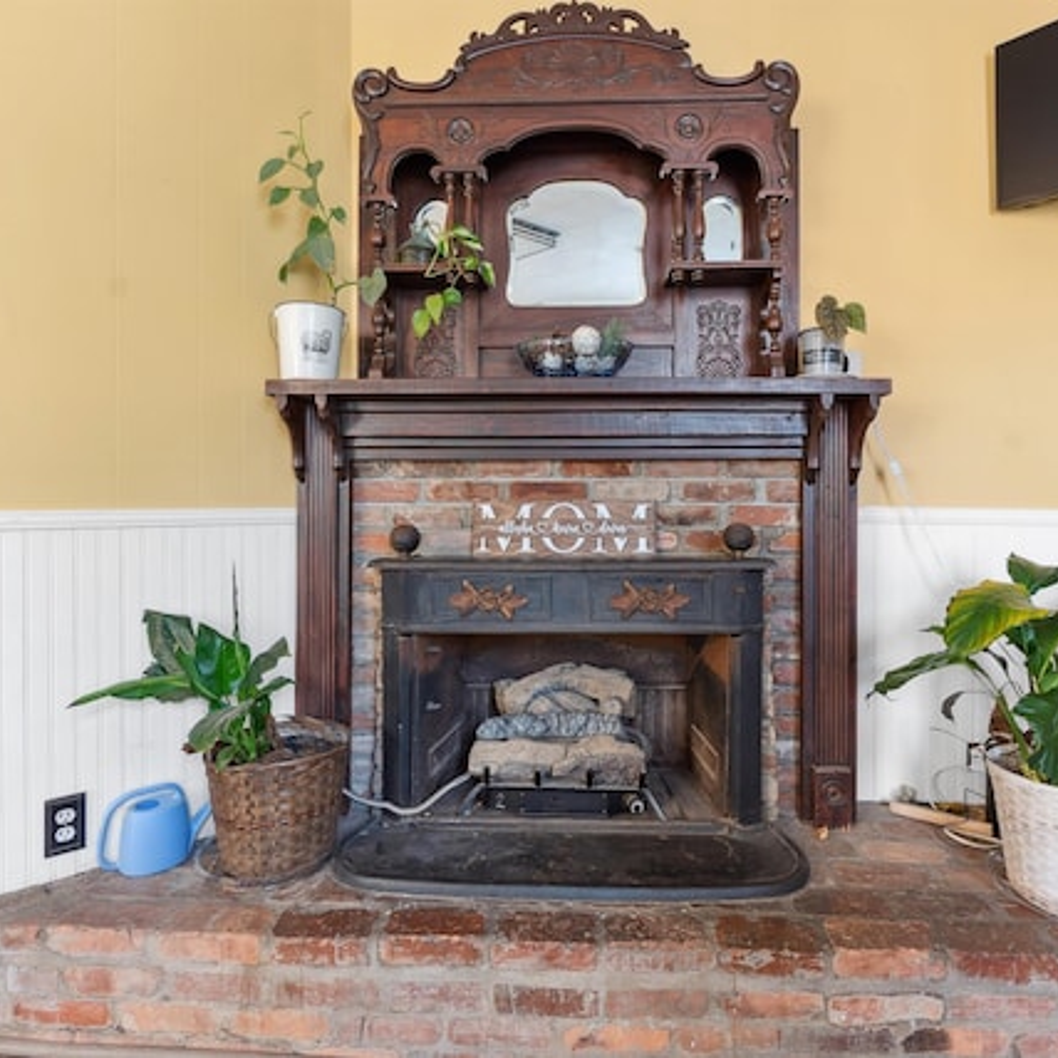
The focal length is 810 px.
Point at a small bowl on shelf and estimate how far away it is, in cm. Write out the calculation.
Location: (568, 360)
Edge pixels: (519, 355), (625, 360)
Size in pixels = sqrt((625 - 519)^2 + (360 - 355)^2) = 106 px
True size: about 23.4 cm
Distance = focal length * true size / size in pixels = 810 * 23.4 / 106 = 178.8 cm
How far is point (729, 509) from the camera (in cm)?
185.8
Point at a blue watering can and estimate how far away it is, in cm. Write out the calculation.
Location: (152, 831)
Edge pixels: (100, 865), (206, 806)
Size in pixels = sqrt((206 - 100)^2 + (865 - 806)^2) = 121 px
True size: about 23.4 cm
Distance = focal length * true size / size in pixels = 810 * 23.4 / 121 = 156.6 cm
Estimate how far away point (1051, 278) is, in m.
1.876
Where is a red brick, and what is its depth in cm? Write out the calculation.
Location: (999, 1007)
Edge pixels: (947, 1007), (1056, 1007)
Size in pixels = 1056 - 947 = 109 px
True size: about 18.3 cm
Distance = focal length * true size / size in pixels = 810 * 18.3 / 109 = 136.0 cm
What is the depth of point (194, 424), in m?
1.711
